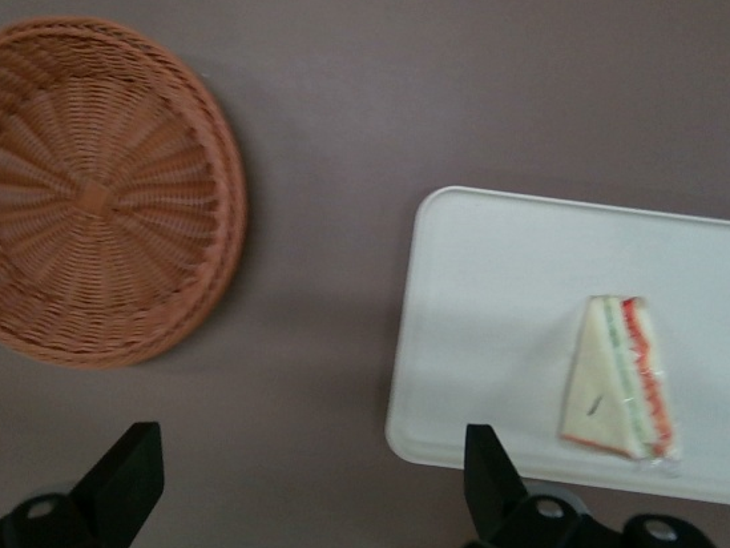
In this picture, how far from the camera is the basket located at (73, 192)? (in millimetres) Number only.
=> 465
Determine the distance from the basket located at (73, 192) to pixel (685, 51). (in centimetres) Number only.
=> 55.9
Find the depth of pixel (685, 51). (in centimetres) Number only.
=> 44.7
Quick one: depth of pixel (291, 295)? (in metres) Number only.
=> 0.489
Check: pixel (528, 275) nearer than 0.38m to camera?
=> No
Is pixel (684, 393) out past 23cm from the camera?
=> Yes
